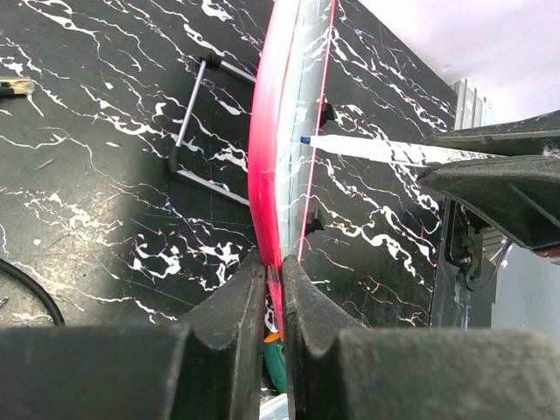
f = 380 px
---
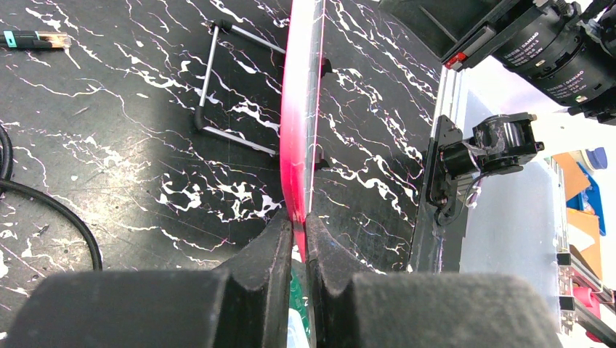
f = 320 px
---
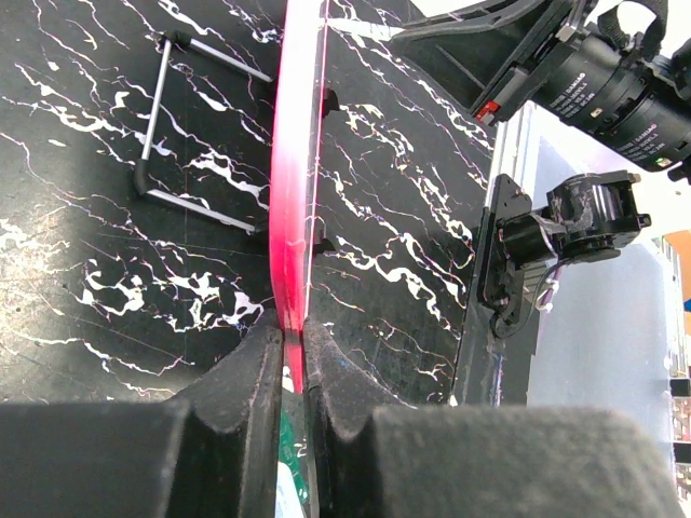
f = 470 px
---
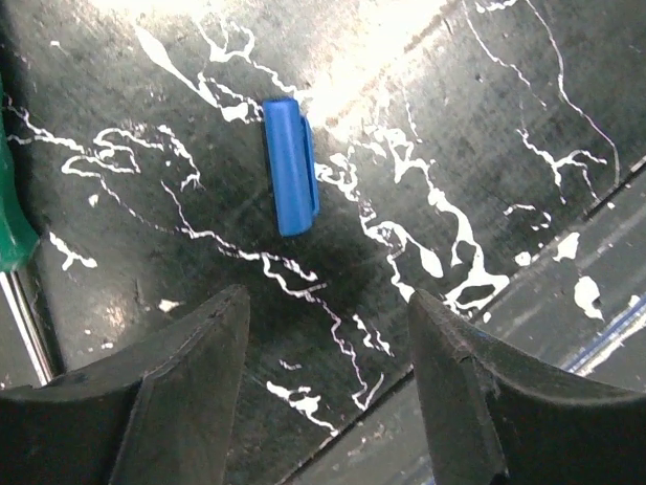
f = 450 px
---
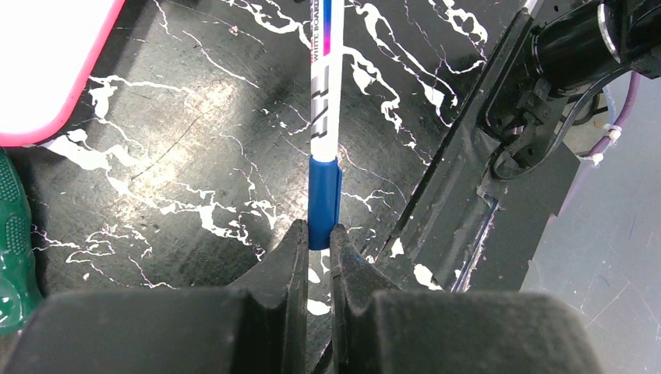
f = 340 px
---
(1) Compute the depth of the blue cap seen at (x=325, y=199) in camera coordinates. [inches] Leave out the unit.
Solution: 5.2
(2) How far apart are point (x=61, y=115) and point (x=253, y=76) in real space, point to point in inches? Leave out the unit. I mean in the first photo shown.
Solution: 8.1
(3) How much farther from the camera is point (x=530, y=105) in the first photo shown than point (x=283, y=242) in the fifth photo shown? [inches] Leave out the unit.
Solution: 23.9
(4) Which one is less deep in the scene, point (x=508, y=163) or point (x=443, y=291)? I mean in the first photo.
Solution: point (x=508, y=163)
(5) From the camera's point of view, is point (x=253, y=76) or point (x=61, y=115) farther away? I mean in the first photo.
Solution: point (x=253, y=76)
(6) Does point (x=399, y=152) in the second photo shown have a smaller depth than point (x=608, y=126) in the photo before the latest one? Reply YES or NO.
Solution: NO.
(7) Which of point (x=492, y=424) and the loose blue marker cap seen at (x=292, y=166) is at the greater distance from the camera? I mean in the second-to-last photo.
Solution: loose blue marker cap seen at (x=292, y=166)
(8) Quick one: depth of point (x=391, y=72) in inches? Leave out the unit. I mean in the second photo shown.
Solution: 22.2
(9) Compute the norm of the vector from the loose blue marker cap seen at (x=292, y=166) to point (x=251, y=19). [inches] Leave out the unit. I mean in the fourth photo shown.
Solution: 1.7
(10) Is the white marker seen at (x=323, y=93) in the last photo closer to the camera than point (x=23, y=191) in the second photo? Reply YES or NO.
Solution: YES.
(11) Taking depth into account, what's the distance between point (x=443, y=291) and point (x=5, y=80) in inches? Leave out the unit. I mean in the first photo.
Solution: 20.7
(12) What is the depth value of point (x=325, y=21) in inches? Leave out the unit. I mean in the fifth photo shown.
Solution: 4.1
